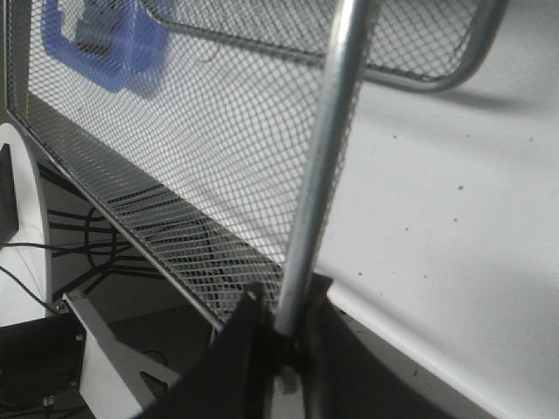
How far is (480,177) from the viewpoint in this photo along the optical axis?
186 mm

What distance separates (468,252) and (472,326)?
0.033 m

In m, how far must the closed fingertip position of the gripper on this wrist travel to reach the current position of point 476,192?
0.115

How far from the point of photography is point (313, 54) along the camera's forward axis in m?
0.242

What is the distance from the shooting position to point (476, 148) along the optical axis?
0.612 feet

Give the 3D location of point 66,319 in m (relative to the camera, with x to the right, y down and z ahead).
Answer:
(-0.238, 0.135, 0.491)

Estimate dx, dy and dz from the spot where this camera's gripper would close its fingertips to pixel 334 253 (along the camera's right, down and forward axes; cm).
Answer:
(3.0, -0.1, 12.9)

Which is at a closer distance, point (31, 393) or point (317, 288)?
point (317, 288)

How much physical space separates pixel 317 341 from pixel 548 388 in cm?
14.2

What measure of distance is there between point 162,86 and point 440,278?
0.199m

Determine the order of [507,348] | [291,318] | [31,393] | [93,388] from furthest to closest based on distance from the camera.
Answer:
1. [93,388]
2. [31,393]
3. [507,348]
4. [291,318]

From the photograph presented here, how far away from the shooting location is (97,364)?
0.483 m

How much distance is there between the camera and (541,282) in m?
0.171

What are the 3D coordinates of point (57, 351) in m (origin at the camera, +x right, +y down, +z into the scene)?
(-0.237, 0.164, 0.469)

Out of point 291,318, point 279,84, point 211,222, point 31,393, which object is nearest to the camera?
point 291,318

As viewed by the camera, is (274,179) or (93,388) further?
(93,388)

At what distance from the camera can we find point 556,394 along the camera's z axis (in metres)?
0.170

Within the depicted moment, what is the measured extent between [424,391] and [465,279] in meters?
0.062

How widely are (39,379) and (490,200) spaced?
48.0cm

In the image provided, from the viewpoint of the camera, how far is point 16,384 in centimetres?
44.2

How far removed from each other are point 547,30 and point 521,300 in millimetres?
106

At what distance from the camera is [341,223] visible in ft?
0.787

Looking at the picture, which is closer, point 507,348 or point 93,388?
point 507,348

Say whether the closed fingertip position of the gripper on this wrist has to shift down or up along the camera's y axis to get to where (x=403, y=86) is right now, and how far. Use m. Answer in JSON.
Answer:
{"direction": "up", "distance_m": 0.073}

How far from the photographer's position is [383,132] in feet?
0.715

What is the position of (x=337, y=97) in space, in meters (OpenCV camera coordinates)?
(0.009, -0.016, 0.067)

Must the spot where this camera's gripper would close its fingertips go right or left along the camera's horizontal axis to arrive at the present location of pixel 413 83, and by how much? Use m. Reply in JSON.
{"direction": "right", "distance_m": 0.046}
